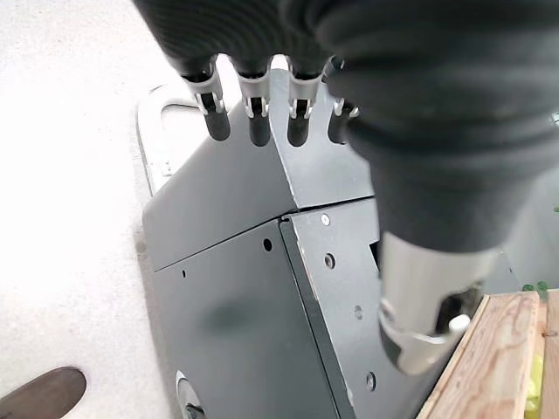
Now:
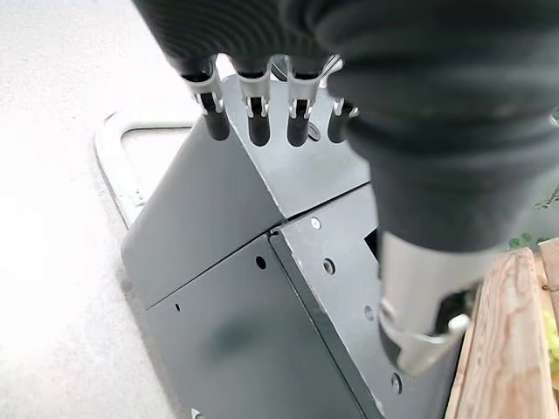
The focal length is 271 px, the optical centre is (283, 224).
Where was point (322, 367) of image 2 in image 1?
[304, 351]
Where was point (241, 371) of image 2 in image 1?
[230, 343]
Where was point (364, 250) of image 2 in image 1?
[367, 254]
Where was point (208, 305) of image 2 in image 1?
[212, 276]
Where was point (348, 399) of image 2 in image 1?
[322, 385]
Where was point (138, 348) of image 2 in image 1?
[140, 307]
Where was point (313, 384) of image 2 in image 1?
[293, 366]
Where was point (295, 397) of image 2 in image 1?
[274, 375]
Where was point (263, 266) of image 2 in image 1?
[269, 249]
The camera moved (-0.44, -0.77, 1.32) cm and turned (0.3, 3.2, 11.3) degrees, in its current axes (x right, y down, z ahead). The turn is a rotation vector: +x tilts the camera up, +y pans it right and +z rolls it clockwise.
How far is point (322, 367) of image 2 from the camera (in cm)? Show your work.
Match in image 1: (304, 351)
Lens distortion: small
Without the rotation = (304, 351) rotated by (-0.3, -3.2, -11.3) degrees = (313, 347)
Disparity in y = 347 − 367 = -20 px
Pixels from centre = 347 − 224 = 123 px
Depth = (focal length × move down − pixels from centre × move ahead) ÷ disparity = (271 × (-0.77) − 123 × 1.32) ÷ (-20) = (-208.67 − 162.36) ÷ (-20) = -371.03 ÷ (-20) = 18.6 cm
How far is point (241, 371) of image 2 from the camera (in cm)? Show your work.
Match in image 1: (230, 343)
Lens distortion: small
Without the rotation = (230, 343) rotated by (-0.3, -3.2, -11.3) degrees = (239, 356)
Disparity in y = 356 − 371 = -15 px
Pixels from centre = 356 − 224 = 132 px
Depth = (focal length × move down − pixels from centre × move ahead) ÷ disparity = (271 × (-0.77) − 132 × 1.32) ÷ (-15) = (-208.67 − 174.24) ÷ (-15) = -382.91 ÷ (-15) = 25.5 cm
